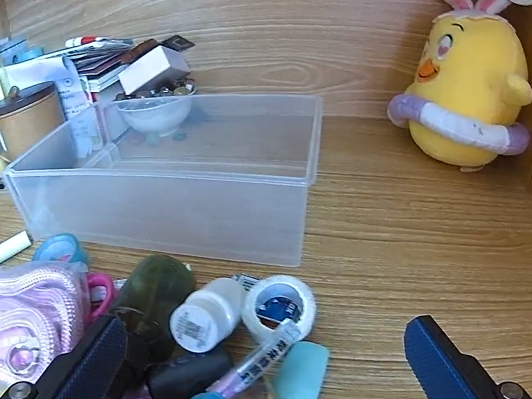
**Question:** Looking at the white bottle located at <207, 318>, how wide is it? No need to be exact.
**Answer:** approx. 1 inch

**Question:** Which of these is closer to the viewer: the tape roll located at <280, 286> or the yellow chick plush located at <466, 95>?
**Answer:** the tape roll

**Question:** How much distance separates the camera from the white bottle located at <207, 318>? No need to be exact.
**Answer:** approx. 6 inches

